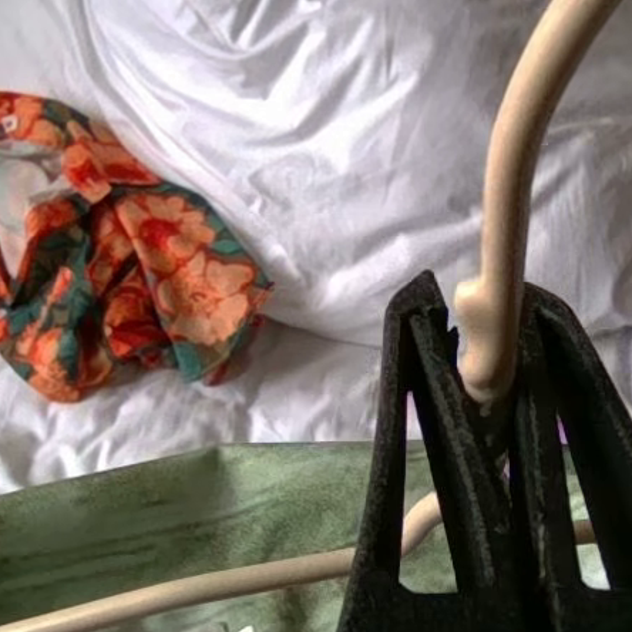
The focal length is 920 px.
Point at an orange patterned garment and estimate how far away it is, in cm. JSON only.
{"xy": [135, 286], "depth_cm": 85.1}
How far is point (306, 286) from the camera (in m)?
0.897
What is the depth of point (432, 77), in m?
0.826
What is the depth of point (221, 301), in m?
0.854
